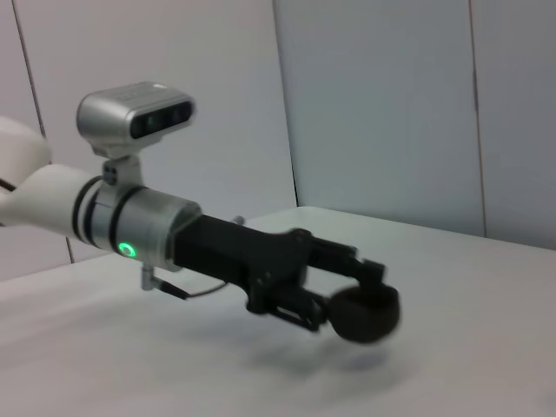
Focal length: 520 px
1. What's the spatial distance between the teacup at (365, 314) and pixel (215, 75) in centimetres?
61.3 cm
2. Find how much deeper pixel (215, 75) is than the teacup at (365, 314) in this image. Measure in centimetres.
That's about 51.4 cm.
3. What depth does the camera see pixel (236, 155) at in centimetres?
90.4 cm.
